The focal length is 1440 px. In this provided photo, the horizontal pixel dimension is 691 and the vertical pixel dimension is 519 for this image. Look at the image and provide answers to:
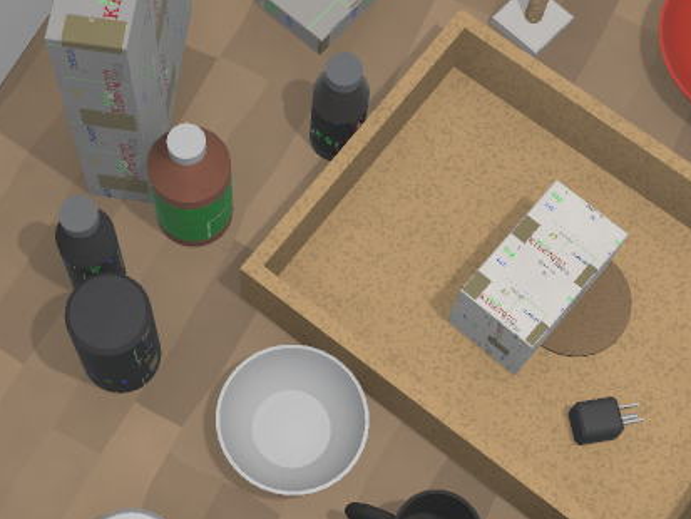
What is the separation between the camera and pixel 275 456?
1.165 m

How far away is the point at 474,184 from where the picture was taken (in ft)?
4.117

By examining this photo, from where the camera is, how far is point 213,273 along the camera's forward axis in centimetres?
121.8

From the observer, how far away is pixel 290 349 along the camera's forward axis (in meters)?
1.159

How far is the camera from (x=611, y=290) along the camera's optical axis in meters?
1.225

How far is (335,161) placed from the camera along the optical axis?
1.177 meters

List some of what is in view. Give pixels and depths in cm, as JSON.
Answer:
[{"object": "can", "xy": [114, 332], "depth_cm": 106.9}, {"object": "bottle", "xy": [191, 184], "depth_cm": 111.9}, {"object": "bowl", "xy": [291, 419], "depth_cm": 117.6}]

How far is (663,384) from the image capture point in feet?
3.953

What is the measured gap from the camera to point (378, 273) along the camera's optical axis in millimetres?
1223

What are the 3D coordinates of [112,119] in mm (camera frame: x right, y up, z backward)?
(-176, 106, -1079)

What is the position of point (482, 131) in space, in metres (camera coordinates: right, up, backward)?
(0.120, 0.113, -1.272)
